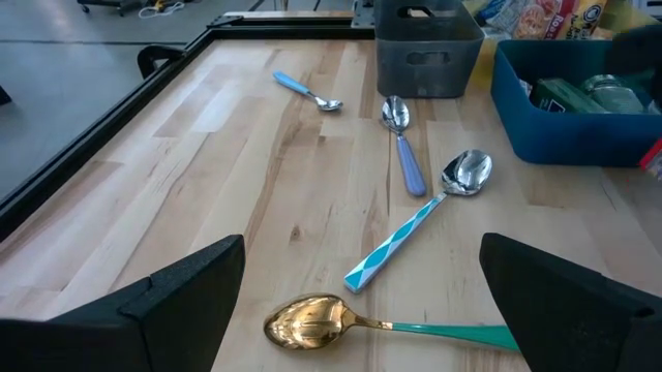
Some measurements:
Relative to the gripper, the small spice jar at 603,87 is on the right.
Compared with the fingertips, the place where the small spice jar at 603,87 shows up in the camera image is higher.
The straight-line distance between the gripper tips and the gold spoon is 14.7 cm.
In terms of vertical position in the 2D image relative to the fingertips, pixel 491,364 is further down.
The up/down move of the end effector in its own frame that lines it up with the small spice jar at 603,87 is 3.6 cm up.
